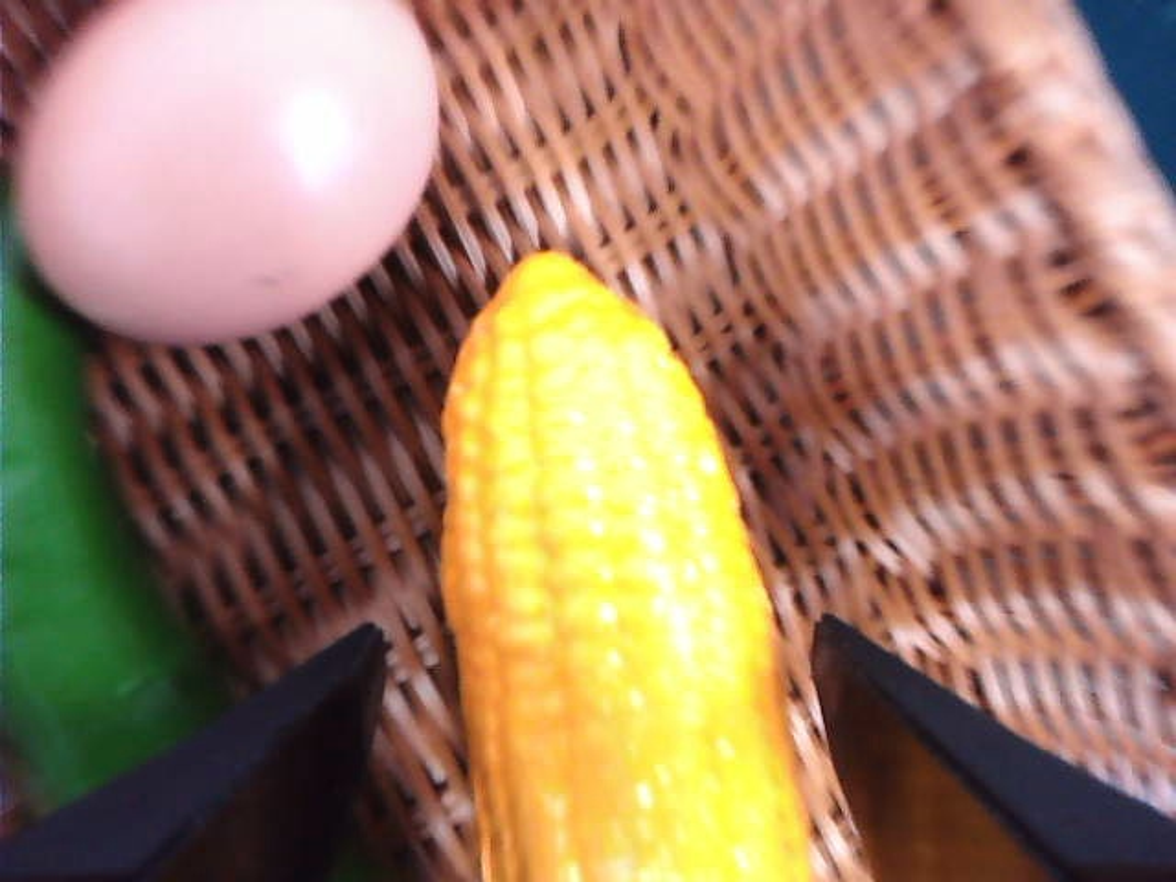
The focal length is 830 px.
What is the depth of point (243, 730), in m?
0.09
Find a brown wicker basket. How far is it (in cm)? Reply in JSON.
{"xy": [919, 331], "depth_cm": 13.2}
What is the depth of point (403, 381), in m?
0.15
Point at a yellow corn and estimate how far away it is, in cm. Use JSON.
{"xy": [607, 609], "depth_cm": 10.4}
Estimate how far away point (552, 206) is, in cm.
15.1
